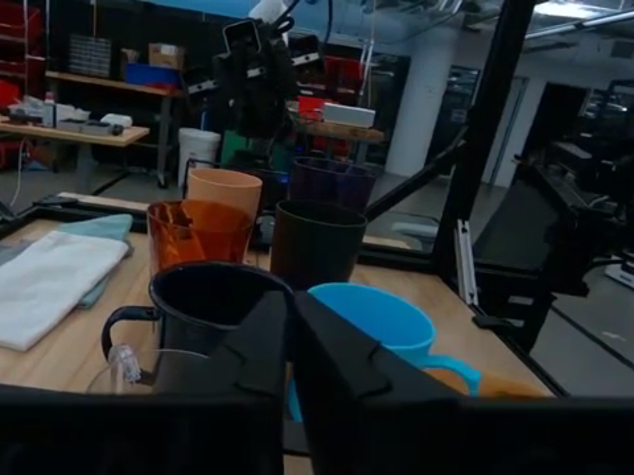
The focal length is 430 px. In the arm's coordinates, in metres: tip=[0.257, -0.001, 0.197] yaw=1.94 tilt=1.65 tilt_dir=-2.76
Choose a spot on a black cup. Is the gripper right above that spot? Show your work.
Black cup: pixel (318, 232)
Going straight down, the gripper lands: below the image
Offset right in the image ≈ 0.043 m
Offset up in the image ≈ 0.218 m
Image right, in the arm's axes = (cos(yaw), sin(yaw)) = (cos(1.94), sin(1.94)) = (-0.361, 0.933)
Image up, in the arm's axes = (-sin(yaw), cos(yaw)) = (-0.933, -0.361)
Move = offset right · image right + offset up · image up = 0.043 · (-0.361, 0.933) + 0.218 · (-0.933, -0.361) = (-0.219, -0.039) m
Target = tip + move = (0.257, -0.001) + (-0.219, -0.039) = (0.038, -0.040) m
Distance to move = √((-0.219)² + (-0.039)²) = 0.222 m
Lined up (within 0.02 m)? 0.222 ≥ 0.02, so no
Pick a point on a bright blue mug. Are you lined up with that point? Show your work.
Bright blue mug: pixel (379, 312)
Going straight down, the gripper lands: below the image
Offset right in the image ≈ 0.087 m
Offset up in the image ≈ 0.173 m
Image right, in the arm's axes = (cos(yaw), sin(yaw)) = (cos(1.94), sin(1.94)) = (-0.361, 0.933)
Image up, in the arm's axes = (-sin(yaw), cos(yaw)) = (-0.933, -0.361)
Move = offset right · image right + offset up · image up = 0.087 · (-0.361, 0.933) + 0.173 · (-0.933, -0.361) = (-0.193, 0.019) m
Target = tip + move = (0.257, -0.001) + (-0.193, 0.019) = (0.064, 0.018) m
Distance to move = √((-0.193)² + 0.019²) = 0.194 m
Lined up (within 0.02 m)? 0.194 ≥ 0.02, so no
